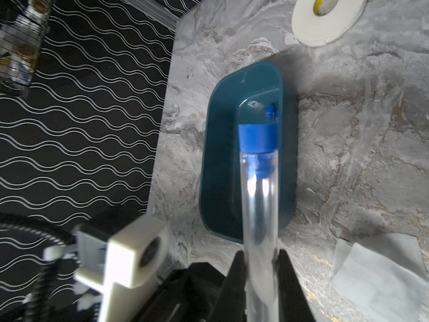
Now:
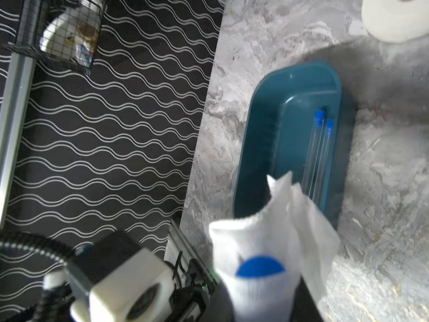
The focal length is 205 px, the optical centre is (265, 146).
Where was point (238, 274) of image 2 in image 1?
moved
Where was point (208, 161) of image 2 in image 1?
[168, 178]
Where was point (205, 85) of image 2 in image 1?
[159, 107]
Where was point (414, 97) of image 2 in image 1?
[336, 83]
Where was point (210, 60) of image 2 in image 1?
[164, 82]
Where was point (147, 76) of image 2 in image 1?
[95, 98]
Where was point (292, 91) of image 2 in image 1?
[245, 93]
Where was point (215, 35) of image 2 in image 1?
[167, 59]
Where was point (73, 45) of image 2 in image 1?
[9, 63]
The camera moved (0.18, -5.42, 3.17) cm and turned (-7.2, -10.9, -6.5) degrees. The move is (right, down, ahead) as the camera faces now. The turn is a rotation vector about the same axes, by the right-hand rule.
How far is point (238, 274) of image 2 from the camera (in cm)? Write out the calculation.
Same point in image 1: it moved, so can't triangulate
Estimated depth ≈ 6.7 cm
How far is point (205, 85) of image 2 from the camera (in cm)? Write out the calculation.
Same point in image 1: (159, 107)
Lens distortion: small, but non-square pixels can throw off triangulation
Estimated depth ≈ 69.6 cm
